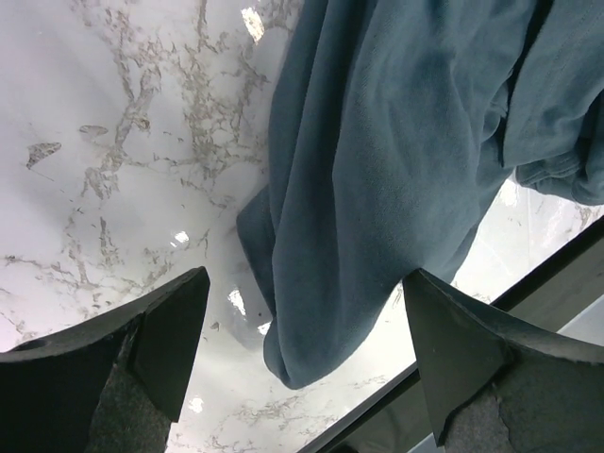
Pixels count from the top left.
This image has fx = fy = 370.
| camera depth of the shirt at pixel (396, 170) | 12.9 centimetres. |
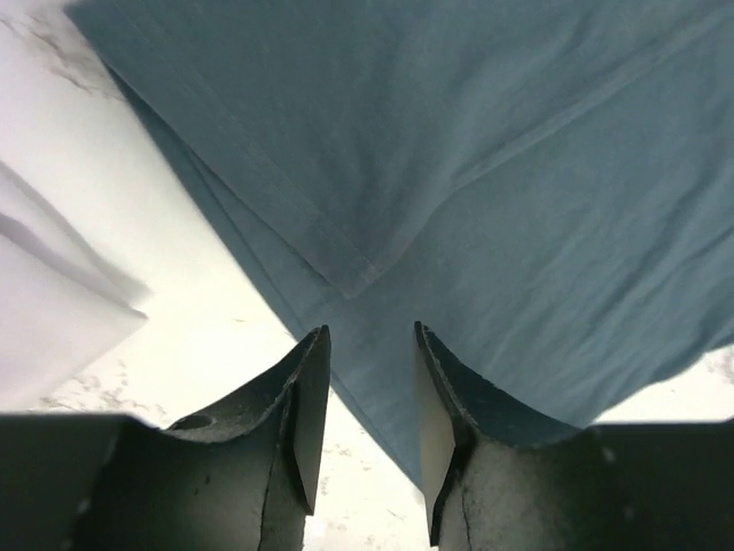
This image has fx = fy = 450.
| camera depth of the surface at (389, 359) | 25.4 centimetres. |
